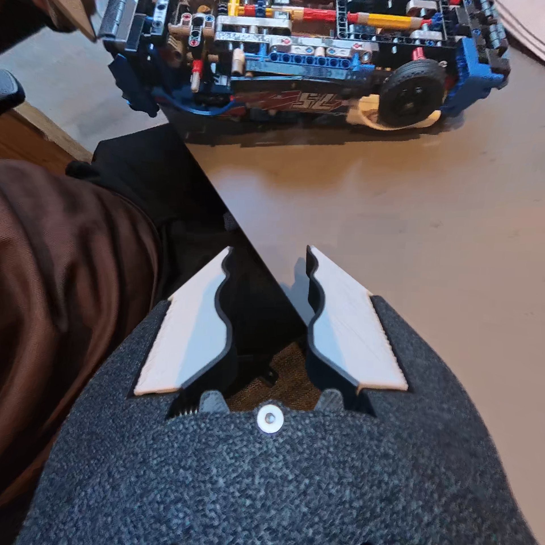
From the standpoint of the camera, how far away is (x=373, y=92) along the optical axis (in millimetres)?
174

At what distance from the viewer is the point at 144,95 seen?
0.596 ft

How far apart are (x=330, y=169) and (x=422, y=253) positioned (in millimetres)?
106

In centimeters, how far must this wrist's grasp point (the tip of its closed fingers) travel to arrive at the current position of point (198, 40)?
15.7

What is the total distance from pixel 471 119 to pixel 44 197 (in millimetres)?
398

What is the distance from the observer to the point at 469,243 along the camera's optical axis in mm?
179

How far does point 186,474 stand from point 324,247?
0.561 feet

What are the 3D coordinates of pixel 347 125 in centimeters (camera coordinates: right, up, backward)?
(7.1, 14.0, -21.7)

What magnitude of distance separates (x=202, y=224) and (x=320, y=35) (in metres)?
0.250

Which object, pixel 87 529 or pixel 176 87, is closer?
pixel 87 529

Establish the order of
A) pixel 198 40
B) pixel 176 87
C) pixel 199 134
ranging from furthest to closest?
1. pixel 199 134
2. pixel 176 87
3. pixel 198 40

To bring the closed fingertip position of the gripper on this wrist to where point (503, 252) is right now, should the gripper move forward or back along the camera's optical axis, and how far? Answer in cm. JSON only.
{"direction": "forward", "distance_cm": 2.2}

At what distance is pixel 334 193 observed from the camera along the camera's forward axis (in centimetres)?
20.2

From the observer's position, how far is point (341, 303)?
3.57 inches

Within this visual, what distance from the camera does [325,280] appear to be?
104mm

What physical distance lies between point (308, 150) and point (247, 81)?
0.261 feet

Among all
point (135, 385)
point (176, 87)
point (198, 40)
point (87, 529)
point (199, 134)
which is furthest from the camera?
point (199, 134)

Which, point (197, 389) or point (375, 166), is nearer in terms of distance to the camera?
point (197, 389)

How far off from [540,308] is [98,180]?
1.682ft

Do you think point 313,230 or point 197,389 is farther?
point 313,230

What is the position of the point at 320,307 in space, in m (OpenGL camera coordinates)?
(0.020, -0.014, -0.092)

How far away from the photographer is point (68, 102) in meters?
1.239

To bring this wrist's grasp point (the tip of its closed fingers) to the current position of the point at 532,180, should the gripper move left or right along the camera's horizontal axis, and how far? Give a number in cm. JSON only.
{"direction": "right", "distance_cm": 21.1}

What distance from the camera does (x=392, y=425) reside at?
5.4 centimetres

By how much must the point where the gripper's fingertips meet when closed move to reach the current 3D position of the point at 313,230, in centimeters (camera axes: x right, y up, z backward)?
(3.6, 2.2, -4.3)

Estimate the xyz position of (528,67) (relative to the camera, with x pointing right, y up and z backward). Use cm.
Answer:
(23.6, 18.8, -21.0)

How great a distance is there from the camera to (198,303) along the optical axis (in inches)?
3.56
